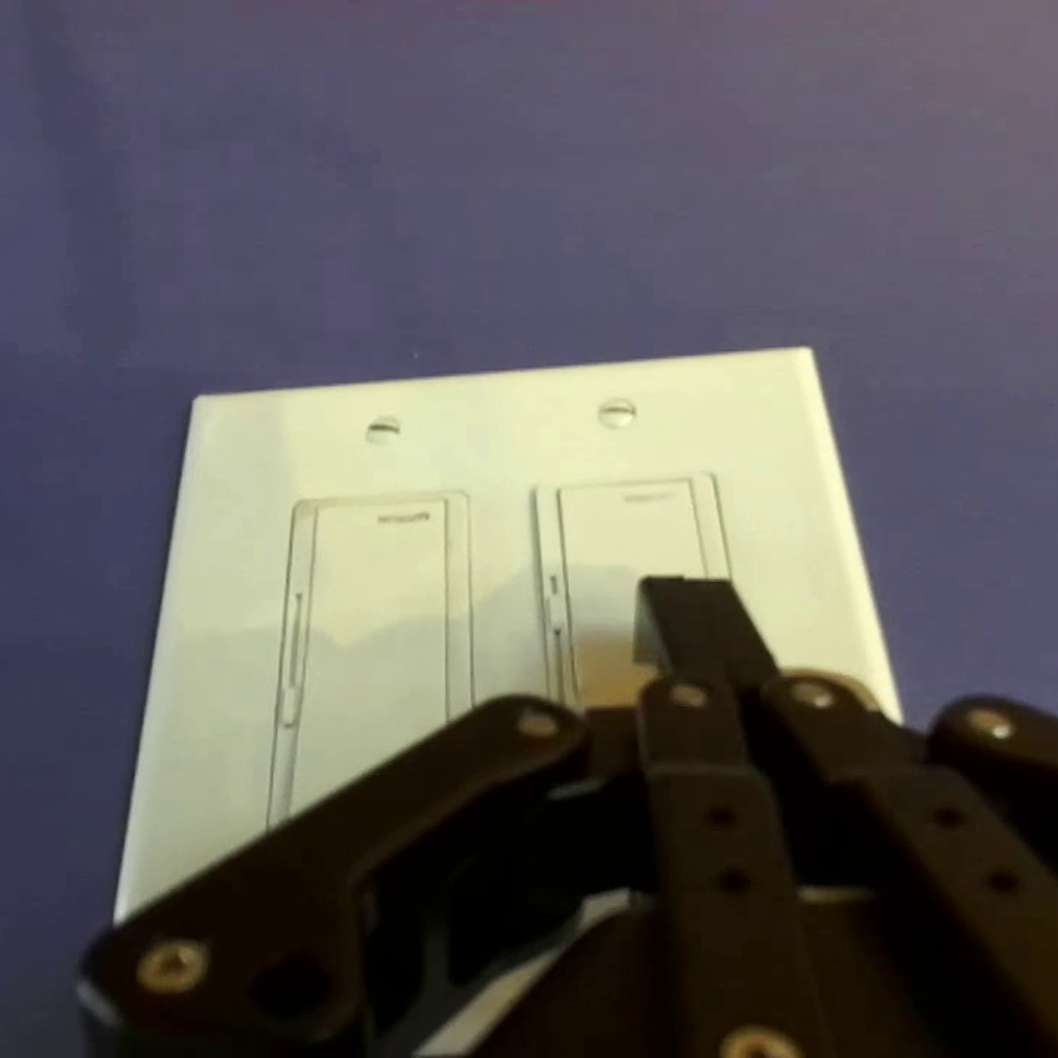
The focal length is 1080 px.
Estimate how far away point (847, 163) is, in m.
0.25
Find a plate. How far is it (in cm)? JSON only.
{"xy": [501, 450], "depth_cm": 21.2}
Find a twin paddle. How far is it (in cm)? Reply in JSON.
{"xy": [378, 632], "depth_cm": 19.5}
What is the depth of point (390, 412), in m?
0.22
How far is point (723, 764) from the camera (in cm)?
11.0
